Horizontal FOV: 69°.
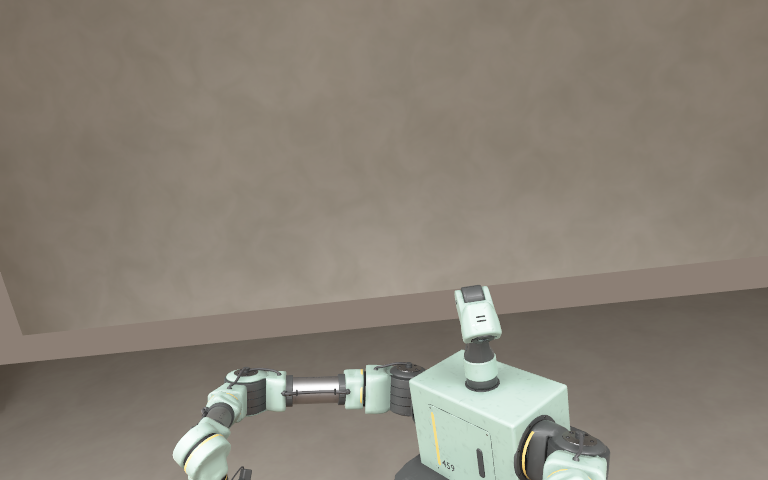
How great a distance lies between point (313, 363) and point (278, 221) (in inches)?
59.28

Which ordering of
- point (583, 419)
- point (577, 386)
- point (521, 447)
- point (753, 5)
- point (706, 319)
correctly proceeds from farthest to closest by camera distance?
point (753, 5)
point (706, 319)
point (577, 386)
point (583, 419)
point (521, 447)

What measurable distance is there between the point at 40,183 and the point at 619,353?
5.09 m

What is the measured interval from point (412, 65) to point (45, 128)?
3.32 m

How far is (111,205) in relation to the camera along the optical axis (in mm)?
5133

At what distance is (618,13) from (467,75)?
1.24 metres

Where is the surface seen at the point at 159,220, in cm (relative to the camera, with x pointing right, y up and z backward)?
(-207.6, 18.0, -513.7)

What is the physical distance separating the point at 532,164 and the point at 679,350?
1.90 metres

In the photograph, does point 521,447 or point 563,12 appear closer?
point 521,447

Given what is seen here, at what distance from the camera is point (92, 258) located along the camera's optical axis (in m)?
5.30

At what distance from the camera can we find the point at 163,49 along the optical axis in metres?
4.70

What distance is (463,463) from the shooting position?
1.10 metres

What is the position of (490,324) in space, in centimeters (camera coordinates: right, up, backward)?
(18.9, -15.0, -98.6)

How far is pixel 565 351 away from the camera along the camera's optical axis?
12.237ft

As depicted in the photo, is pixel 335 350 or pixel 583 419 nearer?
pixel 583 419

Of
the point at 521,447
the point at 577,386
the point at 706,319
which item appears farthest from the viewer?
the point at 706,319

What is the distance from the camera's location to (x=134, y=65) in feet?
15.61

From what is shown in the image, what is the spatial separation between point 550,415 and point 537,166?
3.95 m

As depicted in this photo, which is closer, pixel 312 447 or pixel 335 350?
pixel 312 447

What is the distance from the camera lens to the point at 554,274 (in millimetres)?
4987

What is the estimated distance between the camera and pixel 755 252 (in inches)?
188.63

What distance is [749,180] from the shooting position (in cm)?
462.8

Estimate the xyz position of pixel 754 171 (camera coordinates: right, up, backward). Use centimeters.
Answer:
(307.0, 56.8, -460.4)
